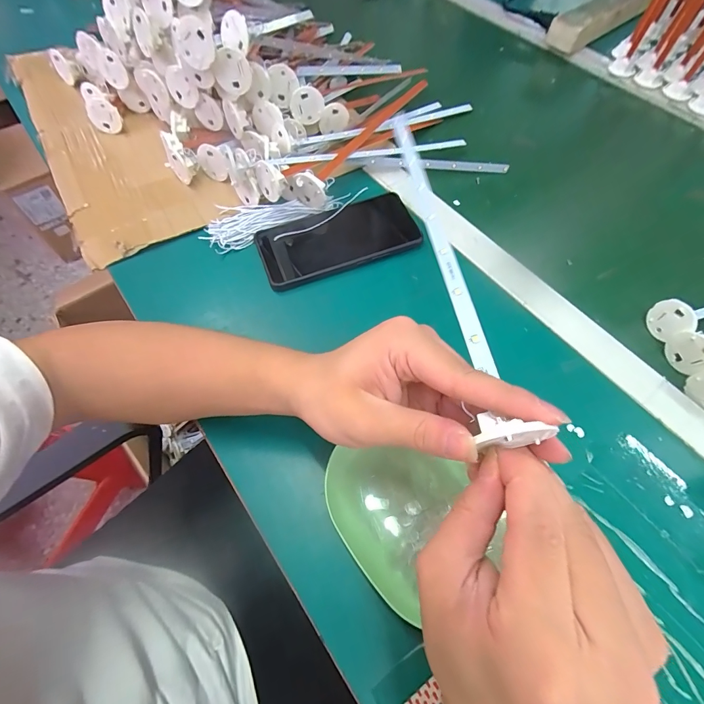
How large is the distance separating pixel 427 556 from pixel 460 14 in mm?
919

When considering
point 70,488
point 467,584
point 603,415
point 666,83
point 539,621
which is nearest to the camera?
point 539,621

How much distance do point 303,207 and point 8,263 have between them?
4.273 ft

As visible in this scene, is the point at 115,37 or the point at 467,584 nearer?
the point at 467,584

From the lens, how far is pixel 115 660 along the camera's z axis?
295mm

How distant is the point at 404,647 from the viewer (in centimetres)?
23.3

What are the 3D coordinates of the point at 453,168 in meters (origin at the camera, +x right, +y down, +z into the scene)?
(0.121, -0.219, 0.438)

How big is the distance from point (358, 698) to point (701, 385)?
0.344m

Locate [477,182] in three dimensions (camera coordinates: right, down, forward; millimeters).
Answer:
(153, -206, 448)

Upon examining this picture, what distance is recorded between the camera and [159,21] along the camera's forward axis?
14.76 inches

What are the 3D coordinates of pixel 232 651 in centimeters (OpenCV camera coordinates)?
(-12.0, 30.2, 37.1)

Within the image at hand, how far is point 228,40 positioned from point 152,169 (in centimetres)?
16.2

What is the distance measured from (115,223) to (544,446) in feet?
1.443

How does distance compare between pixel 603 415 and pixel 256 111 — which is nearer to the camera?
pixel 603 415

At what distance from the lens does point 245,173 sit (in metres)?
0.361

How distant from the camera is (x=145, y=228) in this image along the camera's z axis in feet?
1.249

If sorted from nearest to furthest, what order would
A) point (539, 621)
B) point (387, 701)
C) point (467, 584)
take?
point (539, 621) → point (467, 584) → point (387, 701)

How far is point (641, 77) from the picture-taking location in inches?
20.63

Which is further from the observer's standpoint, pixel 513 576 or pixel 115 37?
pixel 115 37

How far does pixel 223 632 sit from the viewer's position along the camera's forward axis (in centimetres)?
37.9

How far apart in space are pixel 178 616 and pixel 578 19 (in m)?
0.926

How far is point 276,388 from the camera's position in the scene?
8.71 inches

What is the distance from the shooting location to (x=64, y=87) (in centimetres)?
46.0
